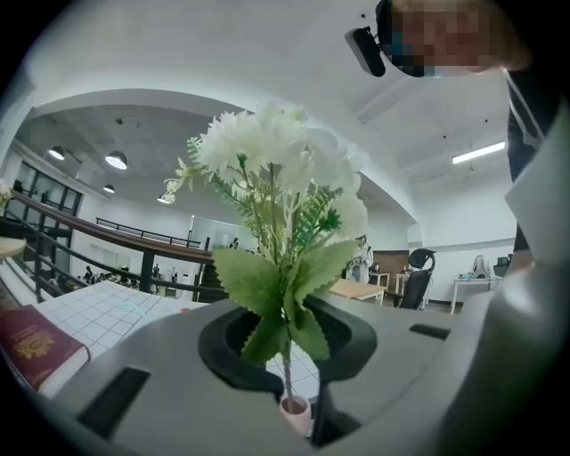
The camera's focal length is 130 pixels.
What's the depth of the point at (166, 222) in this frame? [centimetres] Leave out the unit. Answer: 441
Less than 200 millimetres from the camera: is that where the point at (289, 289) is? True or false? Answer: true
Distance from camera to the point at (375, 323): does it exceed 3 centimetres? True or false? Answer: true
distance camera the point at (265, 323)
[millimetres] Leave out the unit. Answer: 80
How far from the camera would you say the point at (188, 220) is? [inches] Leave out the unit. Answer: 192
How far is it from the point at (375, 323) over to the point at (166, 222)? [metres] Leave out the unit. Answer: 6.49
